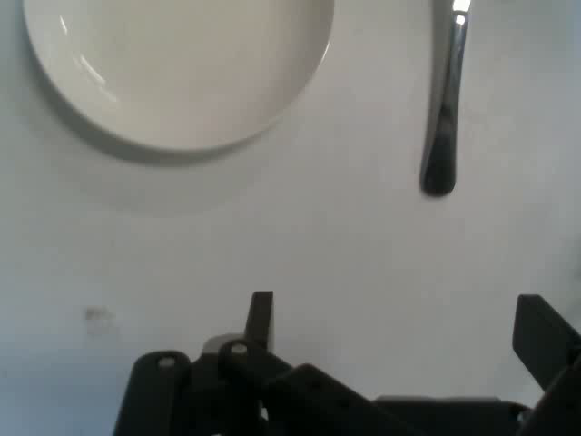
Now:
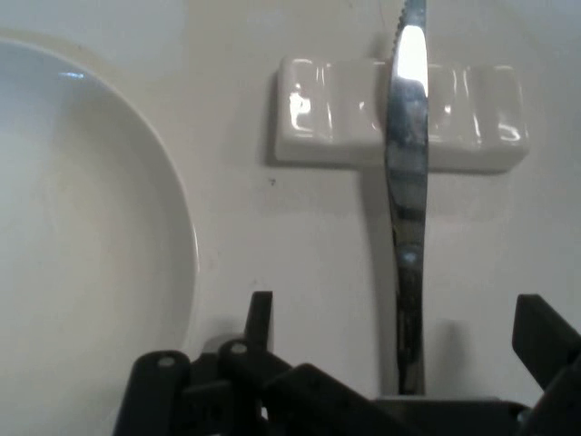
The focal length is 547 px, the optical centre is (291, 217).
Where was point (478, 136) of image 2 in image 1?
out of view
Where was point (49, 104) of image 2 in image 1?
out of view
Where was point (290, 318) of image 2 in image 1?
[372, 58]
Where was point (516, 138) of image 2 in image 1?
out of view
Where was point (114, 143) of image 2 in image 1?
out of view
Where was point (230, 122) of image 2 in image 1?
out of view
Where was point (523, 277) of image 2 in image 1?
[515, 48]
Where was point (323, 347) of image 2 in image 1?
[390, 77]
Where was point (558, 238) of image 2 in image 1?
[541, 27]
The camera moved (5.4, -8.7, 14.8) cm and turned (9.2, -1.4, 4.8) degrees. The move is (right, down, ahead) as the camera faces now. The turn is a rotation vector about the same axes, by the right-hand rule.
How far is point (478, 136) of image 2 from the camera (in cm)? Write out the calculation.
Match in image 1: out of view, so can't triangulate
Depth ~ 21.7 cm
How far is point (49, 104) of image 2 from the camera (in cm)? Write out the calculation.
Match in image 1: out of view, so can't triangulate
Depth ~ 21.6 cm
